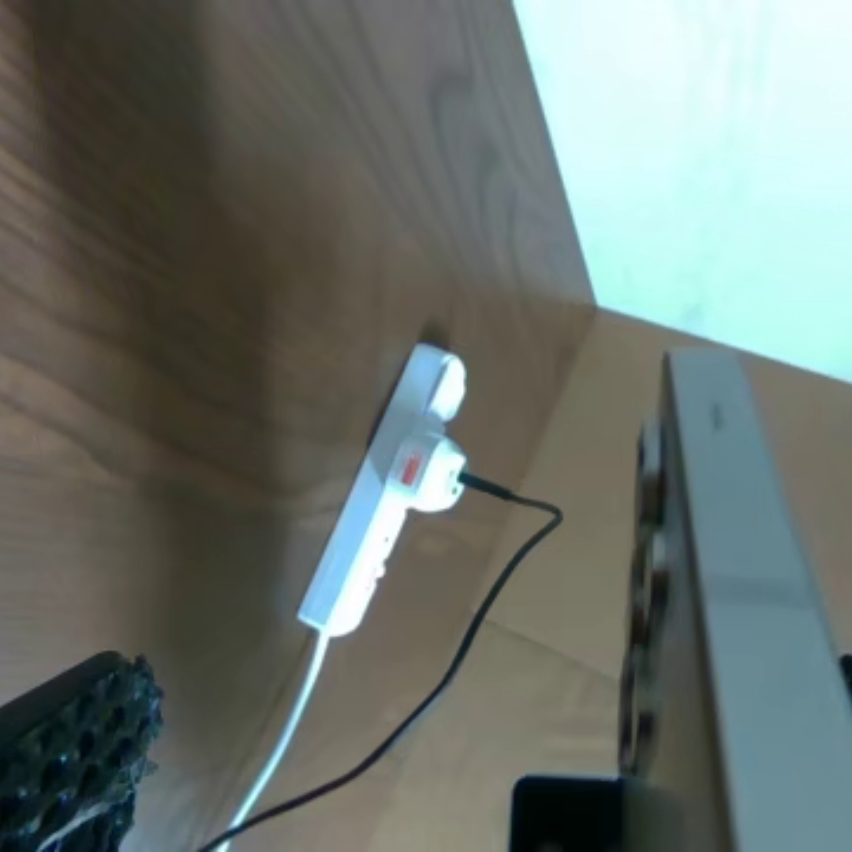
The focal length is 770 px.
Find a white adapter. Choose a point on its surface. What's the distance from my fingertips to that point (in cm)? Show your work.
Where the fingertips would meet: pixel (486, 698), depth ~ 9.5 cm
White adapter: pixel (417, 462), depth ~ 50.2 cm
Ahead = object depth - fingertip depth = 50.2 - 9.5 = 40.7 cm
Right of the fingertips ~ -4.9 cm
Down from the fingertips ~ -1.0 cm
Straight-line distance = sqrt(ahead**2 + right**2 + down**2) = sqrt(40.7**2 + (-4.9)**2 + (-1.0)**2) = 41.0 cm
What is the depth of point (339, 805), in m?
0.747
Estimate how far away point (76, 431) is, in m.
0.287
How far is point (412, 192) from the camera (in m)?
0.459
